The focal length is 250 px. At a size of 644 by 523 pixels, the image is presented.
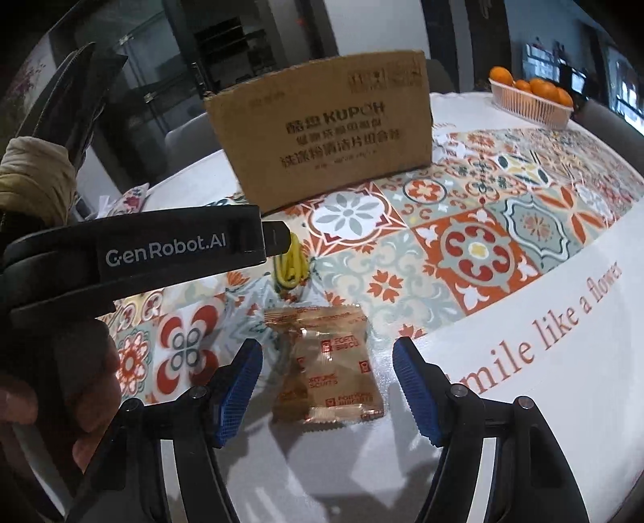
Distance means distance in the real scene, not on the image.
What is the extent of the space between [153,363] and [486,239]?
340mm

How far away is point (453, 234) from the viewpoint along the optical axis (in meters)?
0.20

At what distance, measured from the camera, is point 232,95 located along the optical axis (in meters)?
0.17

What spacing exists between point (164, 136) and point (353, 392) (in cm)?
170.4

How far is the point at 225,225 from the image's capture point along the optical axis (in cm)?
6.5

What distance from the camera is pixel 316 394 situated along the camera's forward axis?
12.9 cm

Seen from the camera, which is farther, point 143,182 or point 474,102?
point 143,182

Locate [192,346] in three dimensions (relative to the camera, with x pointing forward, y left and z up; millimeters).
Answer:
(195, 120, -63)

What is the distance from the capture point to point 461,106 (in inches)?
16.88

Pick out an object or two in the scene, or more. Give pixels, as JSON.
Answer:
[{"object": "brown see-through biscuit packet", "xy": [326, 367]}]

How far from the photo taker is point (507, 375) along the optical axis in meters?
0.12

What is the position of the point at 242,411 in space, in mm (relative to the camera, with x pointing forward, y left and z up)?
(87, 34, -55)

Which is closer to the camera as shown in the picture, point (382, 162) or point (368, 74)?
point (368, 74)

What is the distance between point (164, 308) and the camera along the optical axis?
233mm

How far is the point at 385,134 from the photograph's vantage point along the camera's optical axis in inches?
9.09

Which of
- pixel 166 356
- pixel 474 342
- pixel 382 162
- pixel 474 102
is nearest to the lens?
pixel 474 342

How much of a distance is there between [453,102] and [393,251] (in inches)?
22.11

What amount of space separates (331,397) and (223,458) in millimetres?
98
